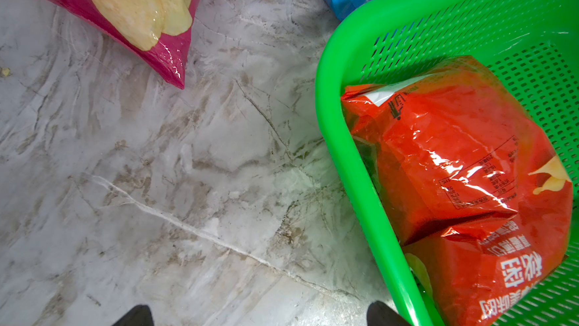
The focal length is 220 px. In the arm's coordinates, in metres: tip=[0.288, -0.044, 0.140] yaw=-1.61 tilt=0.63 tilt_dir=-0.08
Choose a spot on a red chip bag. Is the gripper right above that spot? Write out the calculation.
Red chip bag: at (473, 183)
Going straight down, the gripper lands at: (255, 263)
Gap right in the image ≈ 0.138 m
Gap up in the image ≈ 0.059 m
Image right, in the arm's axes = (cos(yaw), sin(yaw)) = (cos(-1.61), sin(-1.61)) = (-0.039, -0.999)
Image up, in the arm's axes = (-sin(yaw), cos(yaw)) = (0.999, -0.039)
Move = gap right * image right + gap up * image up = 0.138 * (-0.039, -0.999) + 0.059 * (0.999, -0.039) = (0.054, -0.140) m
Target = tip + move = (0.288, -0.044) + (0.054, -0.140) = (0.342, -0.184) m
Distance to move = sqrt(0.054^2 + (-0.140)^2) = 0.150 m
Lined up (within 0.02 m)? 0.150 >= 0.02, so no
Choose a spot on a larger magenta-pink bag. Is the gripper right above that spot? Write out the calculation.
Larger magenta-pink bag: at (167, 56)
Going straight down, the gripper lands at: (255, 263)
Gap right in the image ≈ -0.080 m
Gap up in the image ≈ 0.175 m
Image right, in the arm's axes = (cos(yaw), sin(yaw)) = (cos(-1.61), sin(-1.61)) = (-0.039, -0.999)
Image up, in the arm's axes = (-sin(yaw), cos(yaw)) = (0.999, -0.039)
Move = gap right * image right + gap up * image up = -0.080 * (-0.039, -0.999) + 0.175 * (0.999, -0.039) = (0.178, 0.073) m
Target = tip + move = (0.288, -0.044) + (0.178, 0.073) = (0.466, 0.029) m
Distance to move = sqrt(0.178^2 + 0.073^2) = 0.192 m
Lined up (within 0.02 m)? 0.192 >= 0.02, so no
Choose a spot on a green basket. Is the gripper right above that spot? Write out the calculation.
Green basket: at (512, 23)
Going straight down, the gripper lands at: (255, 263)
Gap right in the image ≈ 0.241 m
Gap up in the image ≈ 0.211 m
Image right, in the arm's axes = (cos(yaw), sin(yaw)) = (cos(-1.61), sin(-1.61)) = (-0.039, -0.999)
Image up, in the arm's axes = (-sin(yaw), cos(yaw)) = (0.999, -0.039)
Move = gap right * image right + gap up * image up = 0.241 * (-0.039, -0.999) + 0.211 * (0.999, -0.039) = (0.201, -0.249) m
Target = tip + move = (0.288, -0.044) + (0.201, -0.249) = (0.489, -0.293) m
Distance to move = sqrt(0.201^2 + (-0.249)^2) = 0.320 m
Lined up (within 0.02 m)? 0.320 >= 0.02, so no
